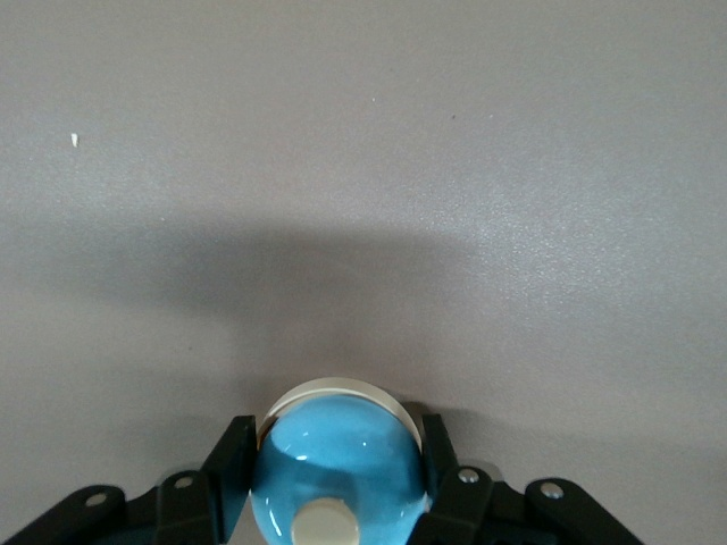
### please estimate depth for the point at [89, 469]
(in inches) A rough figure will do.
7

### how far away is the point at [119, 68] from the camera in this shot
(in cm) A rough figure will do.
16

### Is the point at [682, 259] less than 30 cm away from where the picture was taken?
Yes.

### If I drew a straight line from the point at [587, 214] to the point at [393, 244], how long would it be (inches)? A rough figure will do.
3

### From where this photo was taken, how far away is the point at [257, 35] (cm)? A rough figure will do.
15

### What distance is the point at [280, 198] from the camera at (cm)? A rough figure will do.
16

